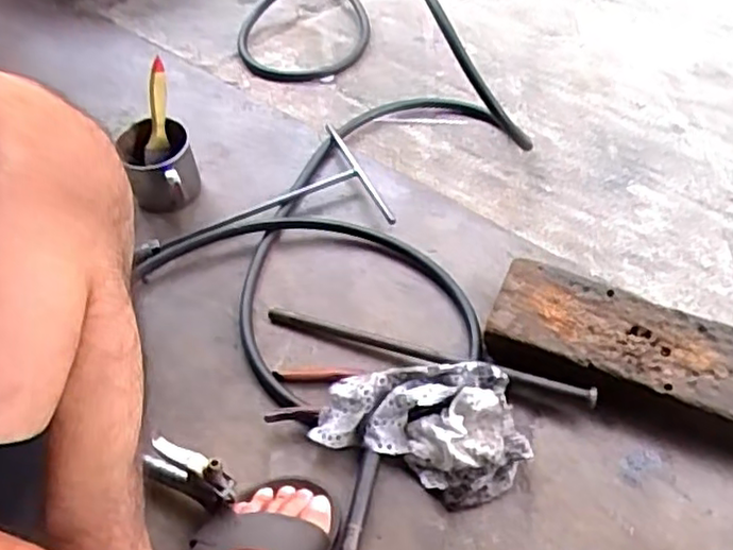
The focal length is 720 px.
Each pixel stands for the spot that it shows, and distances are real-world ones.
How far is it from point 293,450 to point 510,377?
217 millimetres

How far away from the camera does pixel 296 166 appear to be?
897mm

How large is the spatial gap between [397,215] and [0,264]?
0.594 m

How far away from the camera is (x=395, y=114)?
973 mm

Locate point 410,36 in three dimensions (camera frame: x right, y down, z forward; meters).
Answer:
(0.069, -0.374, 1.123)

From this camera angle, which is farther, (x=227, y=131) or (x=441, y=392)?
(x=227, y=131)

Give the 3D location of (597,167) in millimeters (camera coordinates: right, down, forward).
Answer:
(302, -141, 934)

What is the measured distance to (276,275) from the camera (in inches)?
31.90

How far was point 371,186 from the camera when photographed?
0.848 metres

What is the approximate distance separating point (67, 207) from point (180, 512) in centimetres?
39.6

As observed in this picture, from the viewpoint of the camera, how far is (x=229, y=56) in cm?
103.8

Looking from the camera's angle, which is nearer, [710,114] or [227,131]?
[227,131]

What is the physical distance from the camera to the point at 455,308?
2.478 ft

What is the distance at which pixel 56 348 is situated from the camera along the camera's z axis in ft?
1.047

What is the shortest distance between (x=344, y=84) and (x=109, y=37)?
1.293 feet

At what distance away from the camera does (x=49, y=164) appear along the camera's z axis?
31.1 cm

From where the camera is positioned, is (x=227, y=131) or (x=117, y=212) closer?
(x=117, y=212)

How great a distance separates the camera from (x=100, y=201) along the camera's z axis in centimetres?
34.7

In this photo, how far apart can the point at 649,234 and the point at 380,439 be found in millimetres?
430

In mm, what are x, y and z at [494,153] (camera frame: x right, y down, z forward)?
(168, -160, 939)

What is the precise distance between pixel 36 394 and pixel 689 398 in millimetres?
549

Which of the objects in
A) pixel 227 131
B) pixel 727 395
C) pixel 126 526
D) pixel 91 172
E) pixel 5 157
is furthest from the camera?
pixel 227 131

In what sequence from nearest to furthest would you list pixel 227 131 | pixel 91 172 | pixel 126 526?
pixel 91 172 < pixel 126 526 < pixel 227 131
